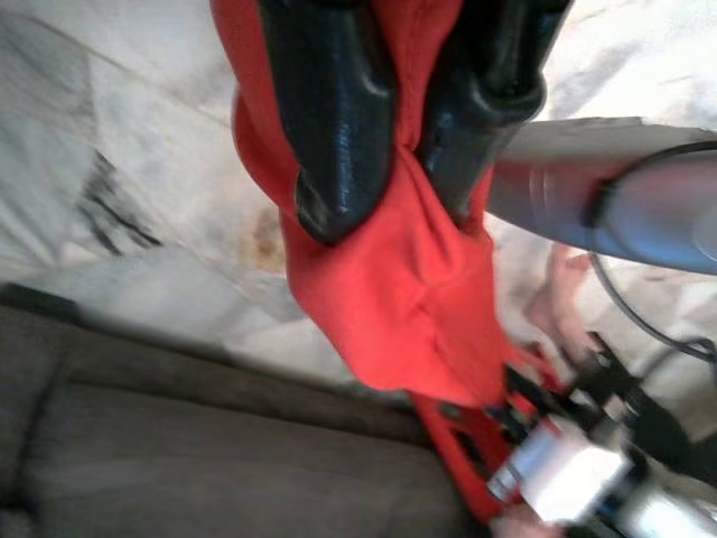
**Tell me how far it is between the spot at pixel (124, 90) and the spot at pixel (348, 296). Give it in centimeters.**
Straight line: 78.1 centimeters.

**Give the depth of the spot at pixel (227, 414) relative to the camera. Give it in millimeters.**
It's roughly 877 millimeters from the lens.

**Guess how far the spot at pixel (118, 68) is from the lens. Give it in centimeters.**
About 68.5 centimeters from the camera.

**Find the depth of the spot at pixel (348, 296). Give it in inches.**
Close to 3.5 inches.

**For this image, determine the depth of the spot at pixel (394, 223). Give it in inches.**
It's about 2.8 inches away.

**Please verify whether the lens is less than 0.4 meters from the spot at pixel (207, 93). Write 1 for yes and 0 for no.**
0

